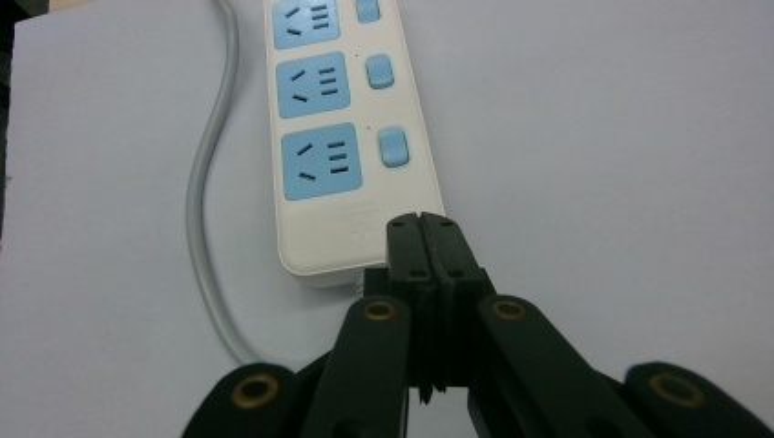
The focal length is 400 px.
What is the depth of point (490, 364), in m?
0.068
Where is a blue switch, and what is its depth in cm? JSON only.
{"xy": [393, 146], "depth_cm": 17.2}
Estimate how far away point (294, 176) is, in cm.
17.3
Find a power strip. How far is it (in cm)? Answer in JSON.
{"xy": [356, 177], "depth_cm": 17.0}
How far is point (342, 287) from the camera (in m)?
0.185
